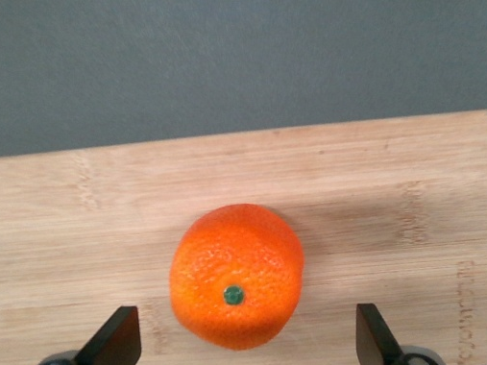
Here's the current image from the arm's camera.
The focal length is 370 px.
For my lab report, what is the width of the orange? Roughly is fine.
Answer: roughly 0.06 metres
